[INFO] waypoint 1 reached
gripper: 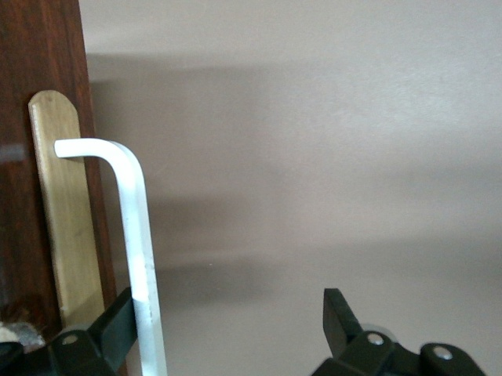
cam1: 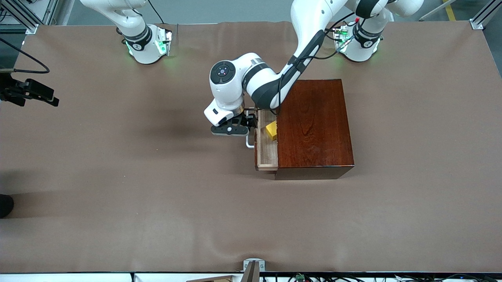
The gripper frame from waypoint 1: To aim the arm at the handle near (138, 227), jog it 2 inches left and 2 inches up.
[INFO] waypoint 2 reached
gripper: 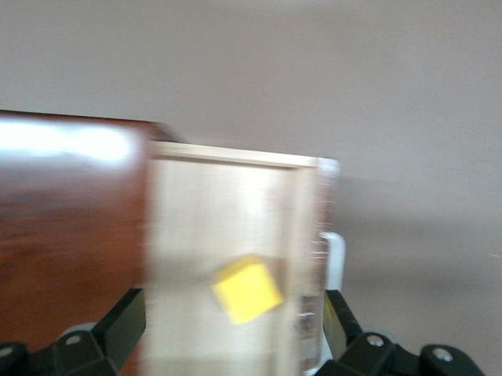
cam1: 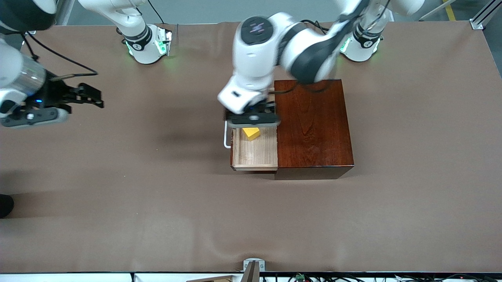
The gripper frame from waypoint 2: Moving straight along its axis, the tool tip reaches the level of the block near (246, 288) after 5 inches.
